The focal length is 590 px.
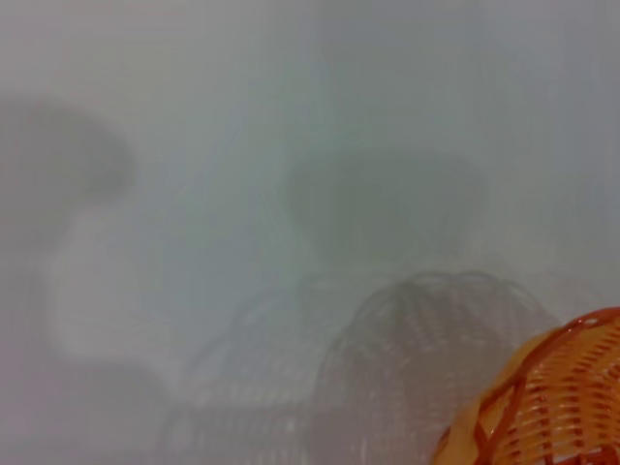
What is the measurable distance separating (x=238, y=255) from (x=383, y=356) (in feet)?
0.265

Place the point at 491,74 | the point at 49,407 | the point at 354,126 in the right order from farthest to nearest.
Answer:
1. the point at 491,74
2. the point at 354,126
3. the point at 49,407

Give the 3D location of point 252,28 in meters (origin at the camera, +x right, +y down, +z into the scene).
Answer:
(-0.022, -0.091, 0.261)

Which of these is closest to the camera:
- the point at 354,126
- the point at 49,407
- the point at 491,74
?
the point at 49,407

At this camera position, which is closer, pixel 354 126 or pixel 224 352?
pixel 224 352

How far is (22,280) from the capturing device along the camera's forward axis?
0.633 feet

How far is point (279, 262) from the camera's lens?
0.244 m

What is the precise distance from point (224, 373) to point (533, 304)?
0.183 meters

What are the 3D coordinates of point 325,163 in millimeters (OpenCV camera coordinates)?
(10, -33, 267)

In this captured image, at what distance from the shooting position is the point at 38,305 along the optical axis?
194 mm

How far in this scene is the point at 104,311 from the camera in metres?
0.204

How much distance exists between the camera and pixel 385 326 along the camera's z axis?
265 millimetres

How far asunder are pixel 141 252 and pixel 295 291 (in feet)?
0.215

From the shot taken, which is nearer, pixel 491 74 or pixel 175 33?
pixel 175 33

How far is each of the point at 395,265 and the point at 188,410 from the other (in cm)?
11.6

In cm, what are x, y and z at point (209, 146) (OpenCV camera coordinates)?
(-3.8, -3.6, 23.8)

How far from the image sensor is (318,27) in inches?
11.06

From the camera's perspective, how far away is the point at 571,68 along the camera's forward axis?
384 mm

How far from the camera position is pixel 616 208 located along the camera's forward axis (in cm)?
37.9

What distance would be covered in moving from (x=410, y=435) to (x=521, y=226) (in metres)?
0.137

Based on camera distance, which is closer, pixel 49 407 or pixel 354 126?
pixel 49 407

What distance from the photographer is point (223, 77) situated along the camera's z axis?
24.8cm

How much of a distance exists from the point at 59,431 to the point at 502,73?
0.965 ft
